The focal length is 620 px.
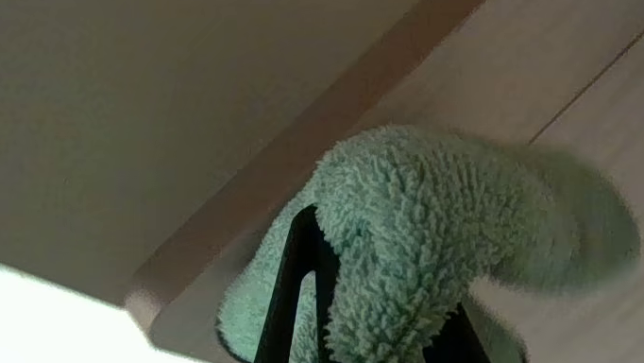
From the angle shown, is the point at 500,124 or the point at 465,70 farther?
the point at 500,124

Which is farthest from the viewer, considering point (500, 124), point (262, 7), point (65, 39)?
point (500, 124)

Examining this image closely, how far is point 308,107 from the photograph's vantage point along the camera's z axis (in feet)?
0.677

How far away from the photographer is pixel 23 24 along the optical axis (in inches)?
4.99

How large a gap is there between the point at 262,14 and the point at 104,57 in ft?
0.147

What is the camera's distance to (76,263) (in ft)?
0.590

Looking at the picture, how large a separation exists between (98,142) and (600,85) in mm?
277

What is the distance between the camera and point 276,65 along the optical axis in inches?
7.28

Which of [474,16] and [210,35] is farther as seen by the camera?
[474,16]

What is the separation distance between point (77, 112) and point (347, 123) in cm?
8.6

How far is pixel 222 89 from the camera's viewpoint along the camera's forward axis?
176 mm

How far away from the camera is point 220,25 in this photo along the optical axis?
162 millimetres

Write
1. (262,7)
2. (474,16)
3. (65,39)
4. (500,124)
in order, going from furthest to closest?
(500,124)
(474,16)
(262,7)
(65,39)

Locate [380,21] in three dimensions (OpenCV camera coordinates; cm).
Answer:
(1.9, -5.1, 20.5)

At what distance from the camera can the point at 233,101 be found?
18.2 cm

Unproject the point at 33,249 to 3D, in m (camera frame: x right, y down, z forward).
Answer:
(-0.080, 0.019, 0.166)

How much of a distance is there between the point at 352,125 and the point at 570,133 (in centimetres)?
18.1

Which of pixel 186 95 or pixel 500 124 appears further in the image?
pixel 500 124

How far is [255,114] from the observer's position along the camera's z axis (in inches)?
7.54

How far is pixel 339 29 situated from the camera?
19.4cm

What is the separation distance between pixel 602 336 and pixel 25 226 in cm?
26.0

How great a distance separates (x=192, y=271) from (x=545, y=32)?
0.558ft

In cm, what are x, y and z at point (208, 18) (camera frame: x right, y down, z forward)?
(-2.9, -4.0, 15.8)
